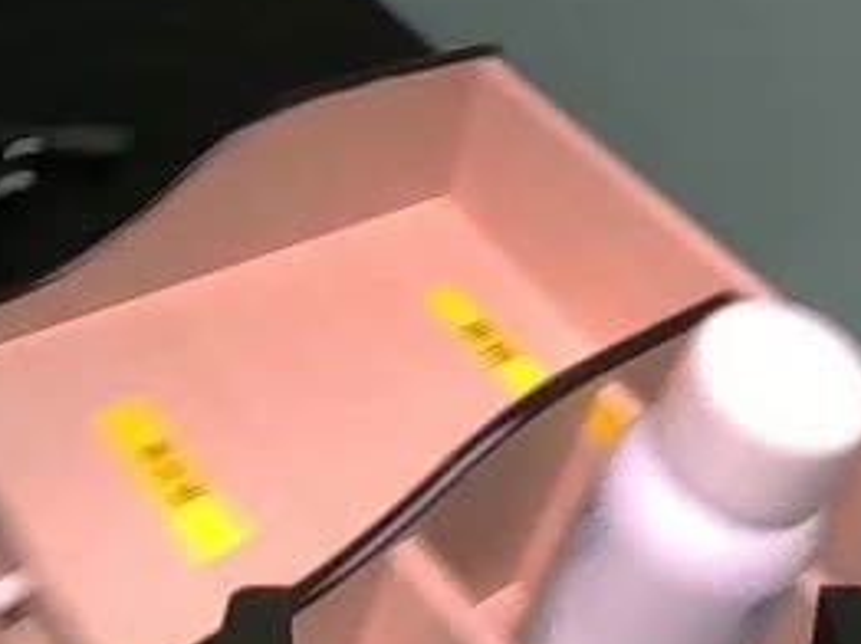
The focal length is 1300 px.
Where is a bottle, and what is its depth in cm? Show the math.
Pixel: (695, 533)
Opposite edges: (608, 465), (788, 587)
Size in pixels = √((788 - 608)² + (587 - 465)²) = 217 px
True size ≈ 4.0 cm
Depth = focal length × true size / size in pixels = 1300 × 4.0 / 217 = 24.0 cm
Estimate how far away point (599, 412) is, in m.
0.312
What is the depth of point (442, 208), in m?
0.414
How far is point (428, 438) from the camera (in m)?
0.339
